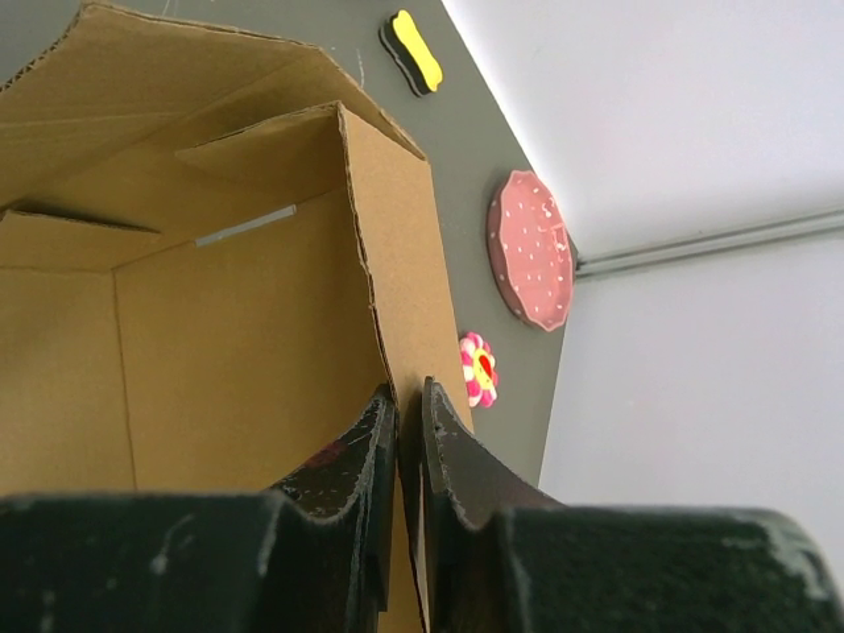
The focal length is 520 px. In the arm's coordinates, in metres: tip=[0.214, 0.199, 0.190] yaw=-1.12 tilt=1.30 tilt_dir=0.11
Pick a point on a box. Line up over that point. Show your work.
Box: pixel (224, 264)
Where the gripper would land: (207, 411)
Error right in the image ~ -0.010 m (measured parallel to the ground, though from here the point appears right of the landing spot)
Error up in the image ~ 0.058 m
Image right, in the arm's axes = (cos(yaw), sin(yaw)) = (cos(-1.12), sin(-1.12)) = (0.436, -0.900)
Image up, in the arm's axes = (-sin(yaw), cos(yaw)) = (0.900, 0.436)
Move = error right * image right + error up * image up = -0.010 * (0.436, -0.900) + 0.058 * (0.900, 0.436) = (0.048, 0.034) m
Target = tip + move = (0.214, 0.199) + (0.048, 0.034) = (0.262, 0.233) m
Length of the move = sqrt(0.048**2 + 0.034**2) = 0.059 m
Lined up before the move (within 0.02 m)? 0.059 >= 0.02, so no
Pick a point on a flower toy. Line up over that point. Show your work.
Flower toy: pixel (476, 352)
Where the gripper would land: (207, 411)
Error right in the image ~ 0.296 m
Error up in the image ~ 0.081 m
Image right, in the arm's axes = (cos(yaw), sin(yaw)) = (cos(-1.12), sin(-1.12)) = (0.436, -0.900)
Image up, in the arm's axes = (-sin(yaw), cos(yaw)) = (0.900, 0.436)
Move = error right * image right + error up * image up = 0.296 * (0.436, -0.900) + 0.081 * (0.900, 0.436) = (0.202, -0.231) m
Target = tip + move = (0.214, 0.199) + (0.202, -0.231) = (0.416, -0.032) m
Length of the move = sqrt(0.202**2 + (-0.231)**2) = 0.307 m
Lined up before the move (within 0.02 m)? 0.307 >= 0.02, so no
